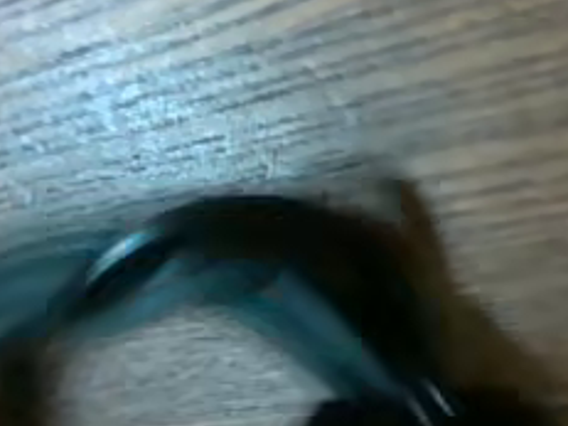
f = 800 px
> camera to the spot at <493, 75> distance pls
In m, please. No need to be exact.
I'd estimate 0.09 m.
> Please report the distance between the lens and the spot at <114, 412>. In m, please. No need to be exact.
0.13 m or so.
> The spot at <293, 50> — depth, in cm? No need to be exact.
Estimated at 10 cm.
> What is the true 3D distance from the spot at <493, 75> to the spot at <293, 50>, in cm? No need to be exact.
Somewhere around 3 cm.
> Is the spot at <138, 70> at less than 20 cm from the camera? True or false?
true
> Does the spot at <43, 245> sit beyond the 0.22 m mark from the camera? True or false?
false
